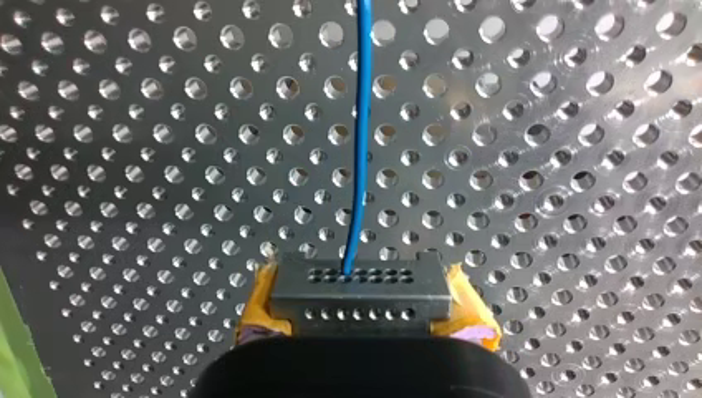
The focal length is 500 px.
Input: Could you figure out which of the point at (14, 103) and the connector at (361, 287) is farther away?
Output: point at (14, 103)
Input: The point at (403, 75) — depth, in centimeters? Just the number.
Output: 19.5
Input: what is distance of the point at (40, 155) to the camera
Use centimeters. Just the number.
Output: 24.1
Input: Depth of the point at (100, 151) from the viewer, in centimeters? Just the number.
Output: 23.5
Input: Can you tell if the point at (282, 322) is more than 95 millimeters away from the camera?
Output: yes
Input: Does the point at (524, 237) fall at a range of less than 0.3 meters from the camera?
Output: yes
